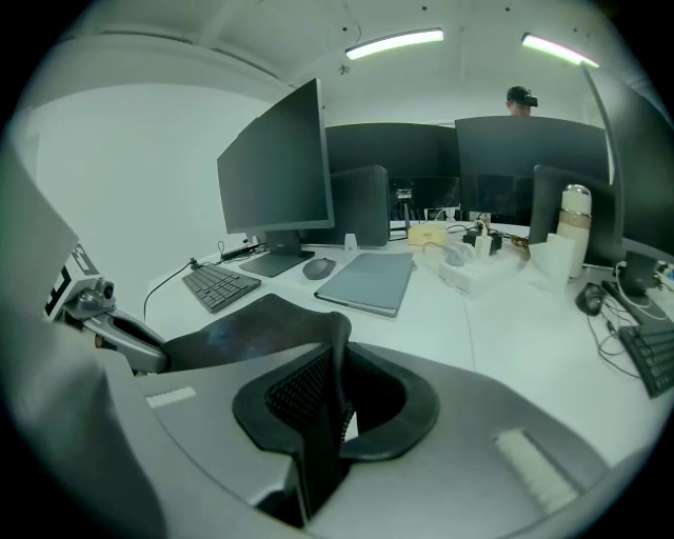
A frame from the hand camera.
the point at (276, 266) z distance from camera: 446 millimeters
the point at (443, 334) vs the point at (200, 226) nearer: The point at (443, 334)
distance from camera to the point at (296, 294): 309 millimeters
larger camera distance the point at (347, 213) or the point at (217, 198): The point at (217, 198)
